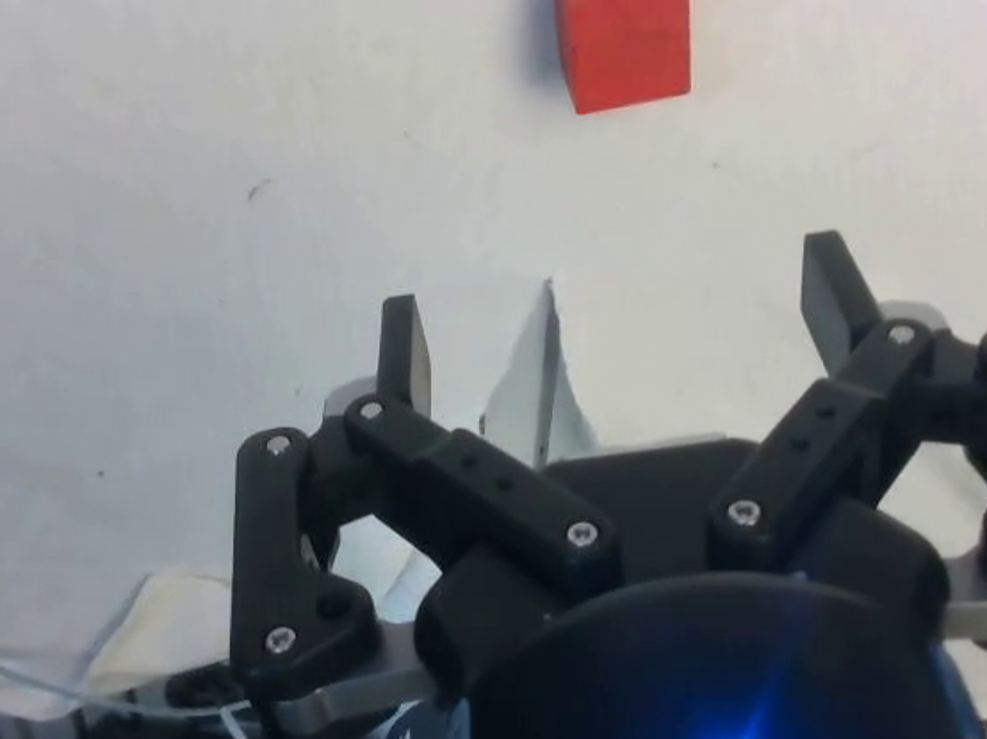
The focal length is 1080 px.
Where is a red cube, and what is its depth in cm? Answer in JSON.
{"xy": [622, 52], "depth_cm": 44.8}
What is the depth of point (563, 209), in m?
0.549
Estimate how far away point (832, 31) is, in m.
0.501
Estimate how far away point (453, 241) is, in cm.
55.6
